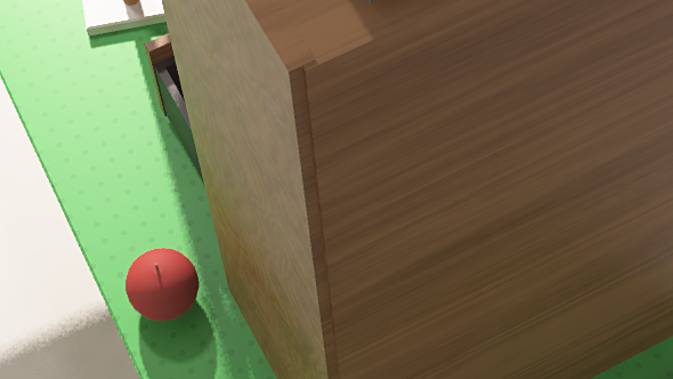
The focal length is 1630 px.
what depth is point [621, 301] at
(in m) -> 1.37 meters
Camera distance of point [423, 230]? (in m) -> 1.07 meters
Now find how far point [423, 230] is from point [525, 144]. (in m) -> 0.09 meters
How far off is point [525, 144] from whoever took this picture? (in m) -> 1.04 meters
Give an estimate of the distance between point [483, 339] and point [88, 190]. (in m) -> 0.51 meters
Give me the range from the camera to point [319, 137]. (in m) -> 0.91 meters
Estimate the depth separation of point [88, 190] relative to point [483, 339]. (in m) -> 0.33 meters
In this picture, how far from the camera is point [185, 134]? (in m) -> 1.56 meters
